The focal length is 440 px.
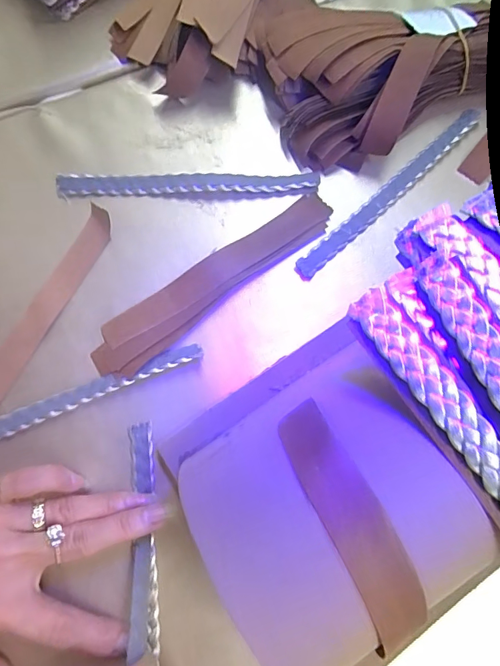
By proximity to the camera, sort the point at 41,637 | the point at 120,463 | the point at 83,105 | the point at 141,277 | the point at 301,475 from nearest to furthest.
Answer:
the point at 301,475 → the point at 41,637 → the point at 120,463 → the point at 141,277 → the point at 83,105

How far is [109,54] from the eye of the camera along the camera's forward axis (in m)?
0.325

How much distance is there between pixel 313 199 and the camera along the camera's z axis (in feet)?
0.962

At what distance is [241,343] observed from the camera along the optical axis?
0.915ft

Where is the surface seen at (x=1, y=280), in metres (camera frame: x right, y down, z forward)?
(-0.159, -0.034, 0.282)

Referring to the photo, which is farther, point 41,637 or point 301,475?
point 41,637

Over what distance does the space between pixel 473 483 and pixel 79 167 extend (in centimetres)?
29.1

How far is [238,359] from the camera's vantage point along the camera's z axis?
0.277m

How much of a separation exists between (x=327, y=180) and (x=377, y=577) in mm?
241

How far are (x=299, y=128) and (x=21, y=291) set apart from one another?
0.684 ft

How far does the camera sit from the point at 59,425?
264 millimetres

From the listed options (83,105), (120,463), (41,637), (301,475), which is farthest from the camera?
(83,105)

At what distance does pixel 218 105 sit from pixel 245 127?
0.025 metres

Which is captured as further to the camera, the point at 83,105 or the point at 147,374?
the point at 83,105

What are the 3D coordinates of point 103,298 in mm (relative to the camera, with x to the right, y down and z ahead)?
(-94, -22, 281)

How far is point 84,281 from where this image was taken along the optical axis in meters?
0.281

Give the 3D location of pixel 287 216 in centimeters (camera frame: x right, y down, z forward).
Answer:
(2.4, -7.6, 28.9)

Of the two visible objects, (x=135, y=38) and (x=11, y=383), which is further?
(x=135, y=38)

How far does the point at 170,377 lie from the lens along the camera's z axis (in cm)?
27.2

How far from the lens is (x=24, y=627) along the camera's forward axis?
208 mm

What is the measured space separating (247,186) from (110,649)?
0.903 ft

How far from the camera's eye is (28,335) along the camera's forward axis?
27.2 cm

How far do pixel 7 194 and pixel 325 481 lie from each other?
0.910 ft
